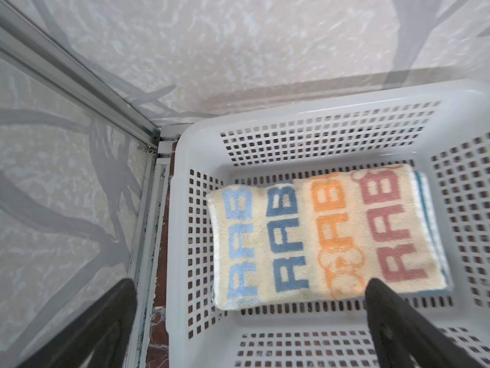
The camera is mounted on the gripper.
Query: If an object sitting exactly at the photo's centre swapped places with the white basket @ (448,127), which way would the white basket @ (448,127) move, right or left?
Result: left
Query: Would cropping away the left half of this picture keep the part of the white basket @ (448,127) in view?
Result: yes
